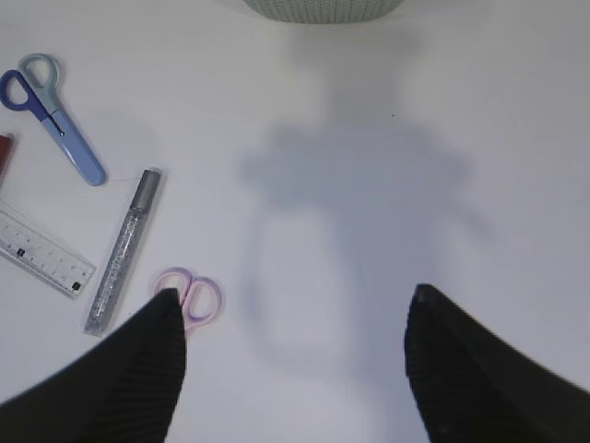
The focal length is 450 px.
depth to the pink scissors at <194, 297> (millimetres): 345
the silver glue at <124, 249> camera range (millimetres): 344
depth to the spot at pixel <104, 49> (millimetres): 372
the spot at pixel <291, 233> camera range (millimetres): 345
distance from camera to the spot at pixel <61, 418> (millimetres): 65
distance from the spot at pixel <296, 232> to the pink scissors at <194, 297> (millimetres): 92
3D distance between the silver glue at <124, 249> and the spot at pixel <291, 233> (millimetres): 127
